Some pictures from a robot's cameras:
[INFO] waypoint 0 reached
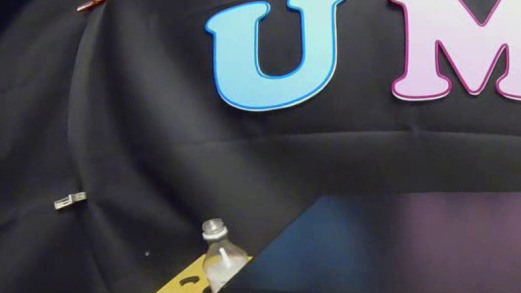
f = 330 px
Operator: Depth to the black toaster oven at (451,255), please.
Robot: approx. 6.9 inches
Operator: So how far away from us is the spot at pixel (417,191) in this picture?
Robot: approx. 23.2 inches
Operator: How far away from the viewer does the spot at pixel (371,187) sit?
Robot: approx. 24.7 inches
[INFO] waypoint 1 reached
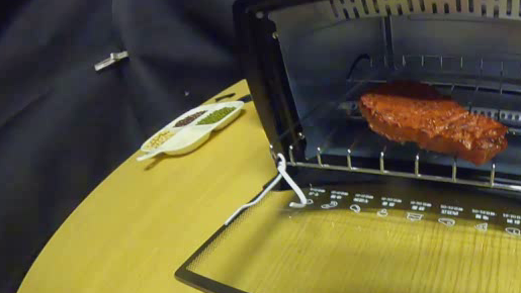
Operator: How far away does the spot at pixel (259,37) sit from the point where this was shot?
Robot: approx. 8.6 inches
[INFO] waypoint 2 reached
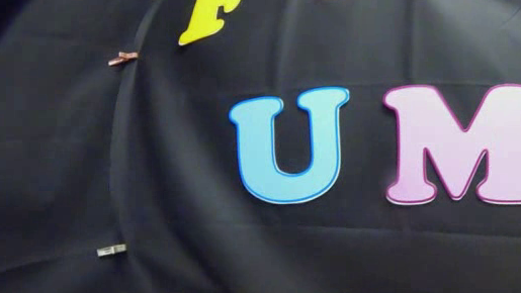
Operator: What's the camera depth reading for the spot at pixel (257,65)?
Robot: approx. 36.2 inches
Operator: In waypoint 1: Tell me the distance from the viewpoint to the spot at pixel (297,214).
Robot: approx. 10.4 inches
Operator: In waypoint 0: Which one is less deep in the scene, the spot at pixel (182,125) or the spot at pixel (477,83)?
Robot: the spot at pixel (477,83)
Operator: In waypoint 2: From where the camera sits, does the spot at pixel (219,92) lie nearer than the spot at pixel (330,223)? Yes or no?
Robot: no
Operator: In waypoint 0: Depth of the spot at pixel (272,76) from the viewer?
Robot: approx. 27.6 inches
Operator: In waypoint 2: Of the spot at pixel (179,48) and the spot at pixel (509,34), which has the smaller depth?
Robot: the spot at pixel (509,34)
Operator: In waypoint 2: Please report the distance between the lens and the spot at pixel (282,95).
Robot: approx. 34.4 inches
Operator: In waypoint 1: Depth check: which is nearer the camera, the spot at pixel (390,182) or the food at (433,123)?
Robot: the food at (433,123)
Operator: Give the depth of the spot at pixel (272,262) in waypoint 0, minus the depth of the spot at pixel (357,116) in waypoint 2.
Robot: -21.6 inches
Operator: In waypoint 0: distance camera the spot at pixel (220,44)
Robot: approx. 29.1 inches
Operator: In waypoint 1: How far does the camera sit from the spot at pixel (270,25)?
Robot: approx. 8.4 inches
